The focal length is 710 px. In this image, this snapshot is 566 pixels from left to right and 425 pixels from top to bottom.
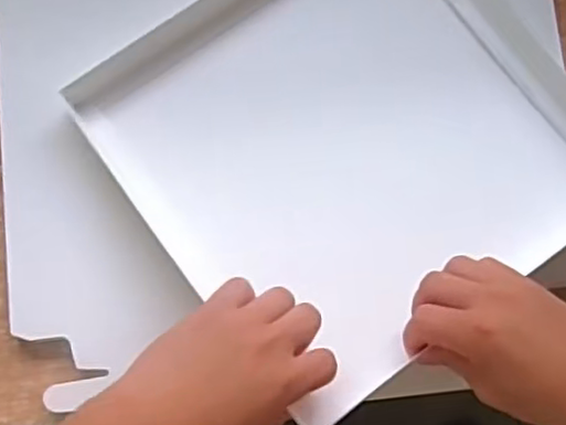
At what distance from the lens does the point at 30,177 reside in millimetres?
499

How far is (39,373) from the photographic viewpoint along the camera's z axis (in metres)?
0.473

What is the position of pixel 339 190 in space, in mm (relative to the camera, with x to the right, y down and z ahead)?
(41, -15, 507)

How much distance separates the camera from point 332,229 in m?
0.502

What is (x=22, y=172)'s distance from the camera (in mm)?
499

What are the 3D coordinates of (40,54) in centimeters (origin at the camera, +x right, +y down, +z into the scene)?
(-16.9, -11.0, 52.0)

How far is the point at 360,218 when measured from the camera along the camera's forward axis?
19.74 inches

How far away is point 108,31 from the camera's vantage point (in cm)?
54.3

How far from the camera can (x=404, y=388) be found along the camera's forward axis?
41.9 centimetres

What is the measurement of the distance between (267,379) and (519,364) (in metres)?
0.134

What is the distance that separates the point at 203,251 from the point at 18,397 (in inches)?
6.02

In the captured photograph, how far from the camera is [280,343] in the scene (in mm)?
385

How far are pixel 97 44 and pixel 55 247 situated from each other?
0.504 feet

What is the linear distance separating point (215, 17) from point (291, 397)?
271 millimetres

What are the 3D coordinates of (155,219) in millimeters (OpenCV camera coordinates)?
(-86, 5, 491)

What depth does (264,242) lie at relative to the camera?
1.642 feet
